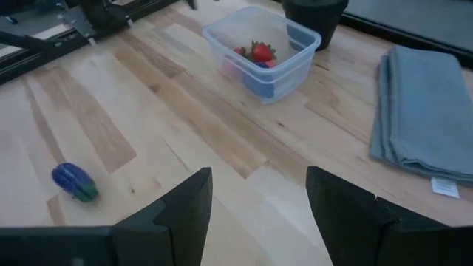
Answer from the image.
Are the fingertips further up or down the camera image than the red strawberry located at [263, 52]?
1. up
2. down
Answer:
2
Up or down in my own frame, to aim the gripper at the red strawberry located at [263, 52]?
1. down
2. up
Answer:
2
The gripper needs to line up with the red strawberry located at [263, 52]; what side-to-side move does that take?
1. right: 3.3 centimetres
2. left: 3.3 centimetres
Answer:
1
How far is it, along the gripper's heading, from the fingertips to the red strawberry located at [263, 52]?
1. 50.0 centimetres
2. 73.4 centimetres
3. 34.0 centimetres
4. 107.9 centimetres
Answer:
3
